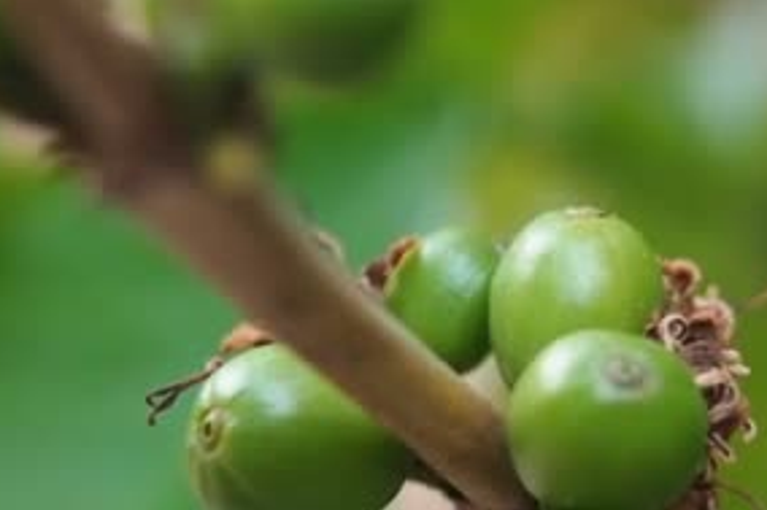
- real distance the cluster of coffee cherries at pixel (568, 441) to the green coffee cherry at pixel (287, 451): 1.7 cm
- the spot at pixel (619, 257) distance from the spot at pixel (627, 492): 1.8 cm
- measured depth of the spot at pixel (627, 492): 17.5 cm
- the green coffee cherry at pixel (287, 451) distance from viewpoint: 17.5 cm
